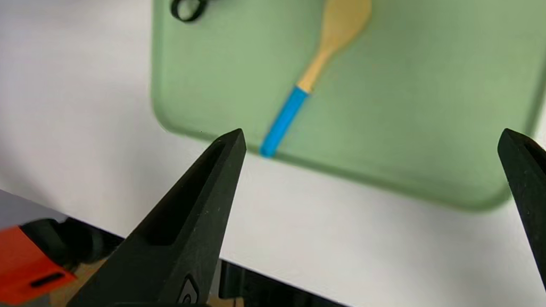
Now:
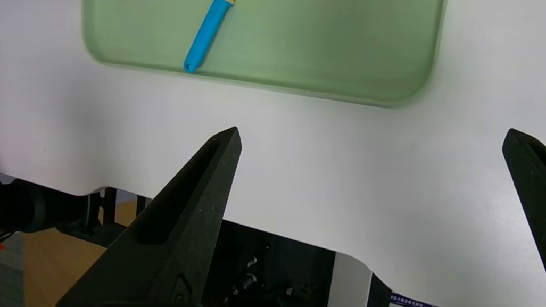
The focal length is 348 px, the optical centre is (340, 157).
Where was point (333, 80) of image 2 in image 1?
[411, 180]
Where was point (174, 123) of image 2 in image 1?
[245, 196]
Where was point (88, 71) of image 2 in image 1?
[155, 135]
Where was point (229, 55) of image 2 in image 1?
[305, 142]
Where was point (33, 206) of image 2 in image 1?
[92, 240]
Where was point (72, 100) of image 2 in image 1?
[137, 160]
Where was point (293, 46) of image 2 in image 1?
[372, 142]
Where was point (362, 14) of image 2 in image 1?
[445, 121]
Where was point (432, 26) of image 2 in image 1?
hidden
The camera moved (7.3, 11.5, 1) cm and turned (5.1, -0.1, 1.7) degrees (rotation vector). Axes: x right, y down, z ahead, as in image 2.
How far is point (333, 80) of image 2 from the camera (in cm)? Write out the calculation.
In image 1: (411, 180)
Lens distortion: small
Without the rotation = (411, 180) rotated by (-5.1, 0.1, -1.7) degrees = (413, 209)
Parallax in y = 209 - 80 = 129 px
Pixels from centre = 209 - 157 = 52 px
Depth = (focal length * move down - pixels from centre * move ahead) / parallax = (348 * 11.5 - 52 * 1) / 129 = (4002 - 52) / 129 = 3950 / 129 = 30.6 cm
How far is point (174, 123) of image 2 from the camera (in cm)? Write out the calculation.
In image 1: (245, 196)
Lens distortion: small
Without the rotation = (245, 196) rotated by (-5.1, 0.1, -1.7) degrees = (246, 231)
Parallax in y = 231 - 123 = 108 px
Pixels from centre = 231 - 157 = 74 px
Depth = (focal length * move down - pixels from centre * move ahead) / parallax = (348 * 11.5 - 74 * 1) / 108 = (4002 - 74) / 108 = 3928 / 108 = 36.4 cm
